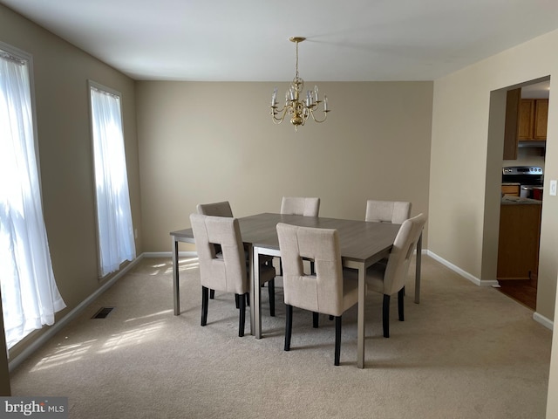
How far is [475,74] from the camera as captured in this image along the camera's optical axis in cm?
441

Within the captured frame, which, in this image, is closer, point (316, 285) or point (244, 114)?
point (316, 285)

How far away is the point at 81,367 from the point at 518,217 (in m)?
4.55

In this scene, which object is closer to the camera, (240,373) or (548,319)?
(240,373)

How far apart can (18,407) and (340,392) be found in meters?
1.75

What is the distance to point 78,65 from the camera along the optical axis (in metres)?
3.73

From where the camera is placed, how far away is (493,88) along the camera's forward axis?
4.08 meters

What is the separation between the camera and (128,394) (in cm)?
236

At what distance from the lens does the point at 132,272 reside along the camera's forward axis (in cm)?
493

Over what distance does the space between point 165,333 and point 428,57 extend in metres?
3.68

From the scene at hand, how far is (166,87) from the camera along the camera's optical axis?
5.40m

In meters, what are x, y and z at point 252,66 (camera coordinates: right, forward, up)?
(-0.30, 4.54, 1.63)

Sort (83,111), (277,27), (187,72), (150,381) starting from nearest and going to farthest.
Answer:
(150,381) < (277,27) < (83,111) < (187,72)

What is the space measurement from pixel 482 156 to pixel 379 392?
2986mm

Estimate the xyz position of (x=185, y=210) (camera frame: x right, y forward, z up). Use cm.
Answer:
(-132, 559, -2)

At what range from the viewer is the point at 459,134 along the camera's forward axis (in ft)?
15.7

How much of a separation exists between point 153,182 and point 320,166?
2345mm

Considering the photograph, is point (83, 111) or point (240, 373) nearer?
point (240, 373)

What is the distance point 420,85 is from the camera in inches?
215

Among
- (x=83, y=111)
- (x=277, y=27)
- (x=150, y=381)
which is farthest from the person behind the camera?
(x=83, y=111)

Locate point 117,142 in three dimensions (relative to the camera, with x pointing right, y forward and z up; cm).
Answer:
(-187, 458, 77)

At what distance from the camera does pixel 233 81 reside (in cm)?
543

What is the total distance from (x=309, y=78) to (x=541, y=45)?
2.66 metres
